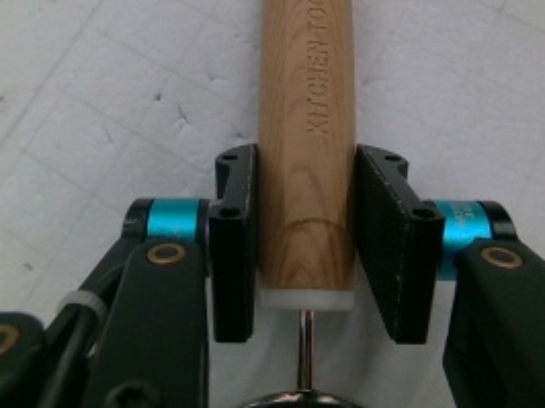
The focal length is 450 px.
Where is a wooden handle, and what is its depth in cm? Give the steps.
Position in the image: (308, 52)
Edge pixels: (261, 103), (353, 103)
Size in pixels = 353 - 261 = 92 px
Actual size ~ 1.8 cm
Distance = focal length * actual size / size in pixels = 450 * 1.8 / 92 = 8.8 cm
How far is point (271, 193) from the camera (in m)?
0.082
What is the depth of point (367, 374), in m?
0.098
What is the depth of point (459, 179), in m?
0.108
